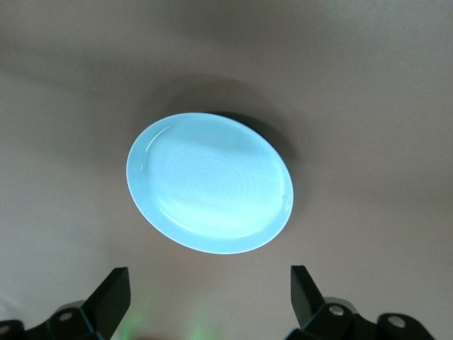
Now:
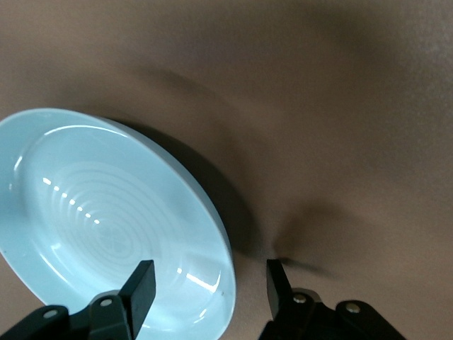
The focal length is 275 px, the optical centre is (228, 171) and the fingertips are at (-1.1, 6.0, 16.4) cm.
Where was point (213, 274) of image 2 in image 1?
[276, 185]
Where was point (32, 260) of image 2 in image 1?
[163, 219]
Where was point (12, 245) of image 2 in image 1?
[148, 211]
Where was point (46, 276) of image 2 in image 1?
[173, 228]
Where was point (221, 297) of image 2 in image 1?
[283, 199]
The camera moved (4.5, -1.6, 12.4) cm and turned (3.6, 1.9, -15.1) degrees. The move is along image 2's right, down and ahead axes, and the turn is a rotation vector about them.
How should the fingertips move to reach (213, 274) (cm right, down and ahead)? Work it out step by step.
Same point in image 1: (276, 185)
Lens distortion: small
With the camera's turn undone = (276, 185) rotated by (-3.6, -1.9, 15.1) degrees = (259, 213)
Shift in y = 213 − 274 = -61 px
Pixels from centre = 213 − 171 = 42 px
Depth = (focal length × move down − pixels from centre × move ahead) / shift = (275 × (-1.6) − 42 × 12.4) / (-61) = (-440 − 520.8) / (-61) = -960.8 / (-61) = 15.8 cm
Right of the camera = (x − centre x) × depth / focal length = (213 − 228) × 15.8 / 275 = -0.9 cm
Down from the camera = (y − centre y) × depth / focal length = (274 − 171) × 15.8 / 275 = 5.9 cm
From the fingertips = (right, down, depth) − fingertips = (-0.9, 5.9, 15.8) − (-1.1, 6.0, 16.4) = (0.2, -0.1, -0.6) cm
Would the fingertips close on that exact spot? yes
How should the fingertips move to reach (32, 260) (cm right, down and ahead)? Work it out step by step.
Same point in image 1: (163, 219)
Lens distortion: small
With the camera's turn undone = (163, 219) rotated by (-3.6, -1.9, 15.1) degrees = (140, 217)
Shift in x = 140 − 32 = 108 px
Pixels from centre = 140 − 228 = -88 px
Depth = (focal length × move right − pixels from centre × move ahead) / shift = (275 × 4.5 − (-88) × 12.4) / 108 = (1237.5 − (-1091.2)) / 108 = 2328.7 / 108 = 21.6 cm
Right of the camera ≈ -15.6 cm
Down from the camera ≈ 7.1 cm
From the fingertips = (right, down, depth) − fingertips = (-15.6, 7.1, 21.6) − (-1.1, 6.0, 16.4) = (-14.5, 1.1, 5.2) cm
Would the fingertips close on that exact spot? no
